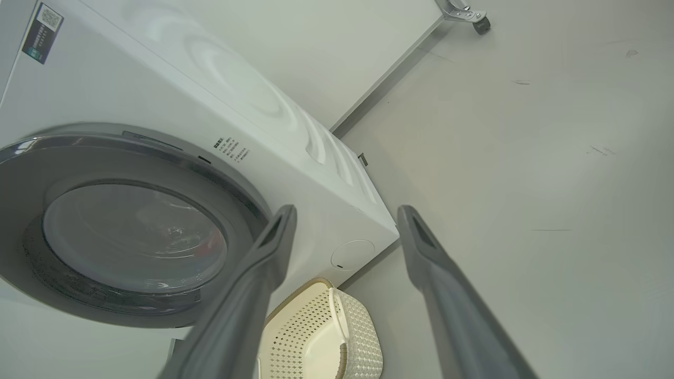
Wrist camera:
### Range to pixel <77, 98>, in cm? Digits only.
31.3

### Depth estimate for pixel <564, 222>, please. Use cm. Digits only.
42.2

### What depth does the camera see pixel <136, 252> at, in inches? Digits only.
20.9

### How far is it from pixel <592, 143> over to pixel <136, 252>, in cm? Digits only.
90.4

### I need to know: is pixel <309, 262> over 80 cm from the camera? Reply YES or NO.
NO.

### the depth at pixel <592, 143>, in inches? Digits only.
17.6

